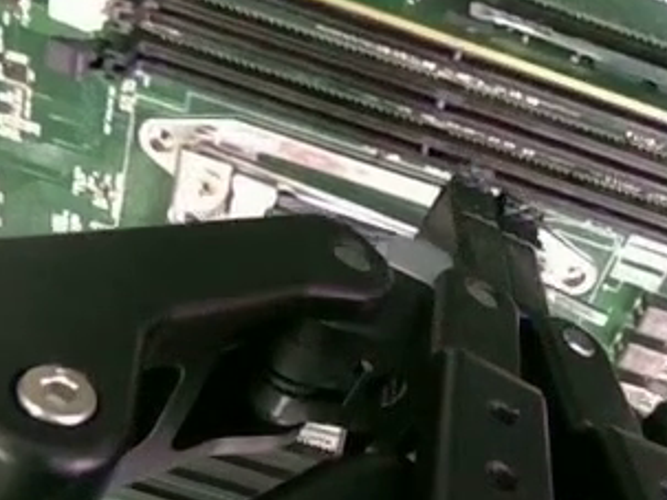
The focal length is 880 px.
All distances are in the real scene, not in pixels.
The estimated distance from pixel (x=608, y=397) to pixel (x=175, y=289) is 57 millimetres.
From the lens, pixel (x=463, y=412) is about 86 millimetres away.
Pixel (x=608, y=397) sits 111 millimetres from the camera.
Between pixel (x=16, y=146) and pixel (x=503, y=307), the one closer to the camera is pixel (x=503, y=307).
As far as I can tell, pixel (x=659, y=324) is 184 millimetres from the camera.
